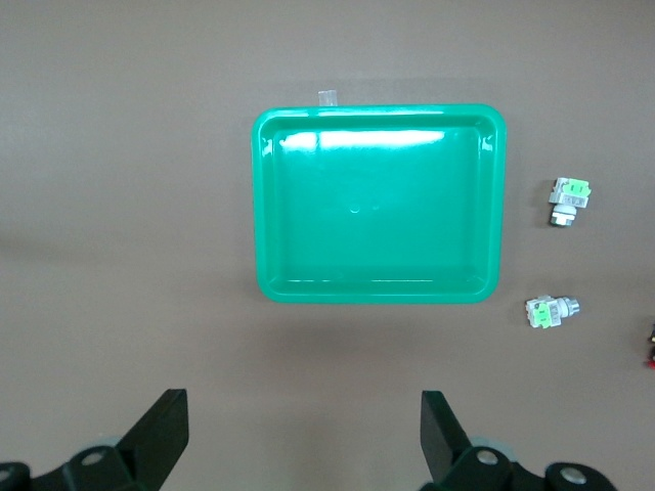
1. Tell me if the spot at <26, 358> is beyond 160 cm from the camera.
no
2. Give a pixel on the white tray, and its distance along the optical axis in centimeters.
not in frame
3. At what distance from the camera does the green tray at <379, 205> appear?
~55.6 cm
4. What's the camera's distance to the spot at <491, 28>?
~50.7 cm
